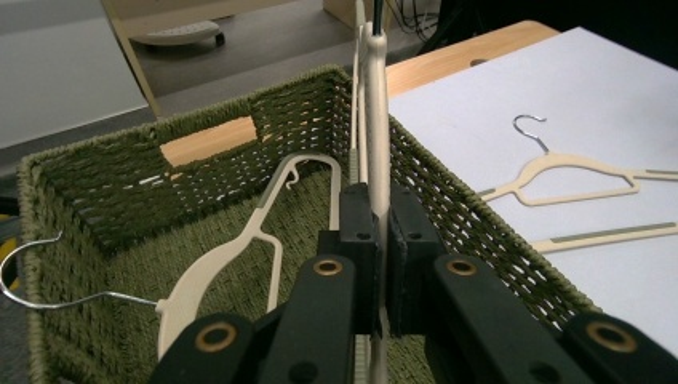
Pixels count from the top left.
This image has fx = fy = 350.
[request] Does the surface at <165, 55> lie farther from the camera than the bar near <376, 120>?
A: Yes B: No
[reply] A
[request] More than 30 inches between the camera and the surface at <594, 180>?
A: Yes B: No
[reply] B
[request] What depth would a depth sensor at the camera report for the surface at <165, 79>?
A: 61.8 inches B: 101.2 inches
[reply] A
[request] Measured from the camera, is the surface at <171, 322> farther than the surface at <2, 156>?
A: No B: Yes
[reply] A
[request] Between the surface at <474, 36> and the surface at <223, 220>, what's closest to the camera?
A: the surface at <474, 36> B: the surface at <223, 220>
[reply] B
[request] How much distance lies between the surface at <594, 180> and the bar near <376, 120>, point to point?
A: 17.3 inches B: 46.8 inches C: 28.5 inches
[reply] A
